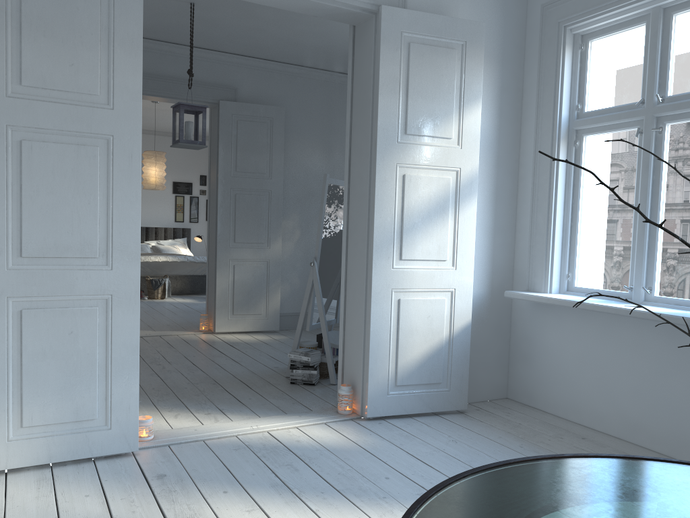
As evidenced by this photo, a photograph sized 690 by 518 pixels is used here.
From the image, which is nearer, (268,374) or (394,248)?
(394,248)

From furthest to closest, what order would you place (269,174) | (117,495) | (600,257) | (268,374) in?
(269,174), (268,374), (600,257), (117,495)

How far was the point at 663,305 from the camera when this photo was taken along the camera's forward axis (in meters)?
3.11

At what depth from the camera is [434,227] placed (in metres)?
3.51

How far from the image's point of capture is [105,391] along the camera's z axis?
2751 mm

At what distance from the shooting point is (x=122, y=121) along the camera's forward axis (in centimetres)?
270

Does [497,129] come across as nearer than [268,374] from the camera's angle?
Yes

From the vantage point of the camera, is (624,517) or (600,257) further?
(600,257)

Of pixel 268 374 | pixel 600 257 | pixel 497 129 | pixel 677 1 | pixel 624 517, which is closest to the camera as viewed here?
pixel 624 517

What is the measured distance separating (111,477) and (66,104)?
162 cm

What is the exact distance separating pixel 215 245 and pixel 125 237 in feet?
11.1

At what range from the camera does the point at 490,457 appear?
9.69 ft

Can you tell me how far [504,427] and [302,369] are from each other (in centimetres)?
146

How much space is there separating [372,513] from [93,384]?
1.38 metres

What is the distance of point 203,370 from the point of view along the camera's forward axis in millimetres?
4539

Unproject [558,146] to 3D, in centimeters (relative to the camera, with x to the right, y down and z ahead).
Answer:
(129, -75, 362)

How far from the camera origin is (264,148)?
20.1ft

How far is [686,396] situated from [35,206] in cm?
318

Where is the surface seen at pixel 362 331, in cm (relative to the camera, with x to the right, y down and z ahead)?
(10, 36, 351)

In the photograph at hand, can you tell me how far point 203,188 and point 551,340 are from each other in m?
9.07

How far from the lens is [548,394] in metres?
3.75

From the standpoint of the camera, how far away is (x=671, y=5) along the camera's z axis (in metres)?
3.09

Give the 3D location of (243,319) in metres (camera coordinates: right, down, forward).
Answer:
(-1.05, 0.51, 6.18)
